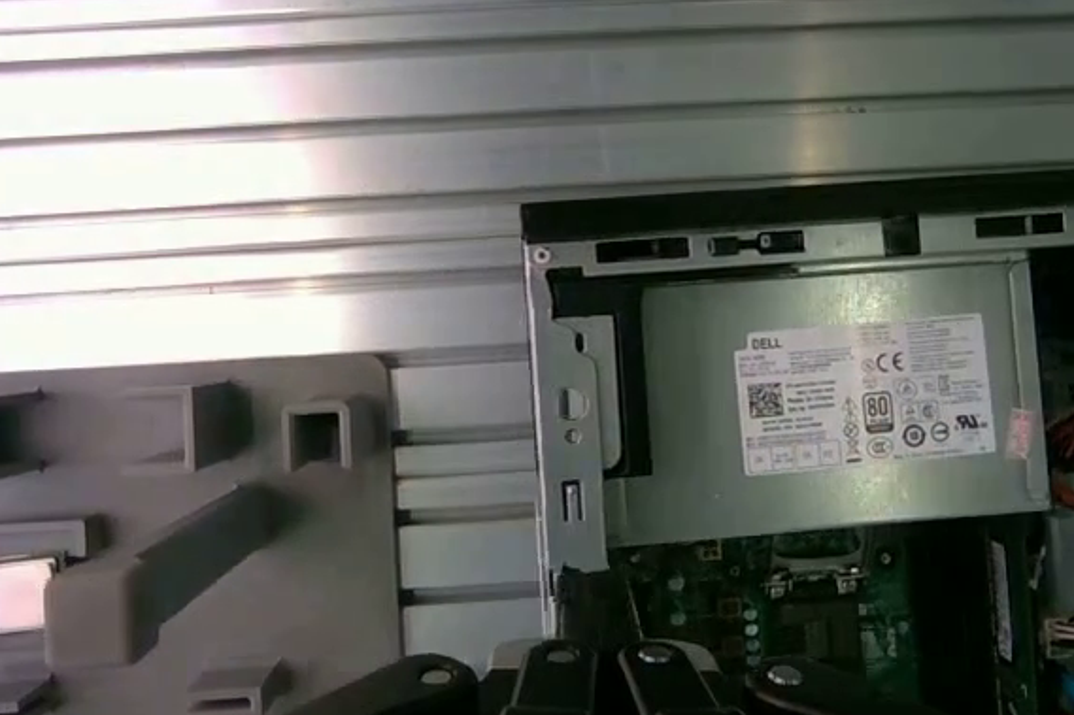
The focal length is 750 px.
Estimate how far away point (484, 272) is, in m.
0.379
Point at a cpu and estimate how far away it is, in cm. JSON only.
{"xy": [16, 595], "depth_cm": 34.7}
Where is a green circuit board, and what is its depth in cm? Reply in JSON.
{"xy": [776, 587], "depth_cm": 35.7}
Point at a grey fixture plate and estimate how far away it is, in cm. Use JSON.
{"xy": [333, 580], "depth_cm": 36.5}
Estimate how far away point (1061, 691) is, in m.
0.339
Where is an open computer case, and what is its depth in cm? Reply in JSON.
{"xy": [569, 410], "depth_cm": 20.6}
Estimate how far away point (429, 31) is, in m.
0.383
